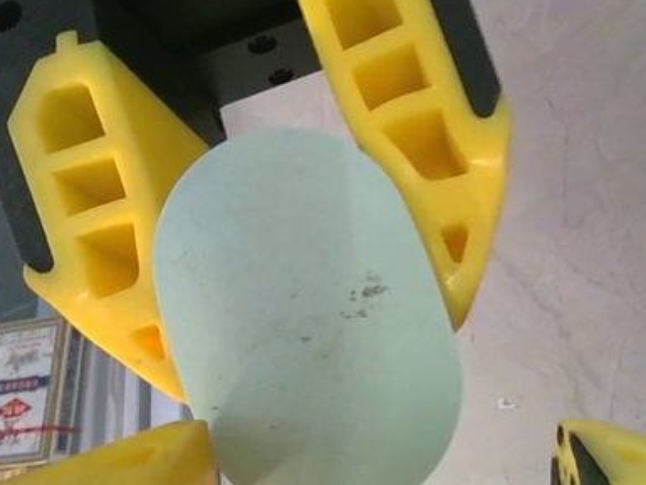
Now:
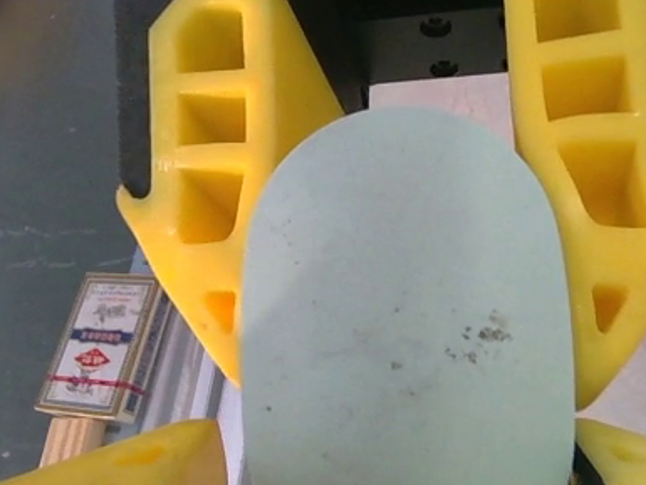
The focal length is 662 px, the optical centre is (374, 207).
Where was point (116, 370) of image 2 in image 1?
[40, 414]
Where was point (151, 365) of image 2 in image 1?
[75, 402]
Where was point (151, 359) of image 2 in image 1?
[74, 397]
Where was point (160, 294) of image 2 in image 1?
[70, 333]
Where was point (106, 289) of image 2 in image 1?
[15, 338]
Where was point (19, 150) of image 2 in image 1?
out of view
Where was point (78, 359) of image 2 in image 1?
out of view
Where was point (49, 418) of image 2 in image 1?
out of view
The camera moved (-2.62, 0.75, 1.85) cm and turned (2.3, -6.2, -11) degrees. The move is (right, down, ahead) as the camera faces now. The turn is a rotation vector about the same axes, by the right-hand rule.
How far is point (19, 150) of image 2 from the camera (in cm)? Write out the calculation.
Same point in image 1: out of view, so can't triangulate
Depth by eye ≈ 53.9 cm
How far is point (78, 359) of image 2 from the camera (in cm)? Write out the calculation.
Same point in image 1: out of view, so can't triangulate
Depth by eye ≈ 39.5 cm
